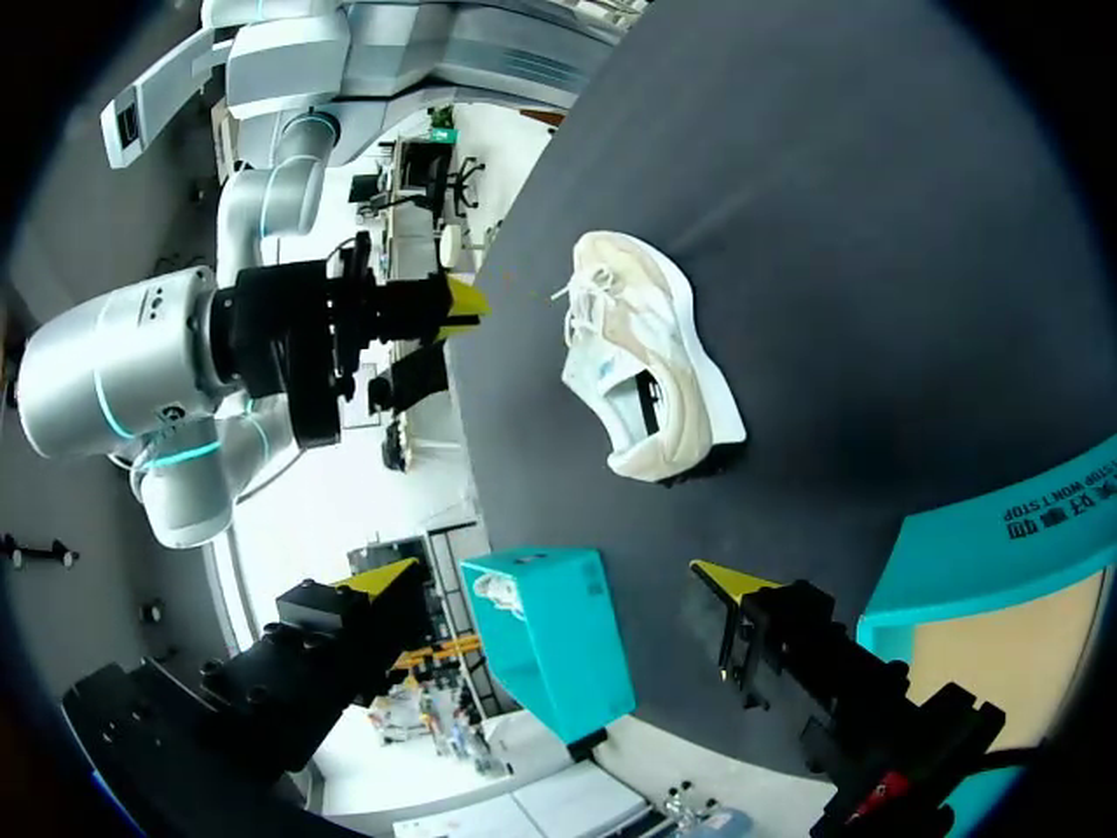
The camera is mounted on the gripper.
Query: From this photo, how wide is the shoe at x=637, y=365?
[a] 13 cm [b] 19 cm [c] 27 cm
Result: a
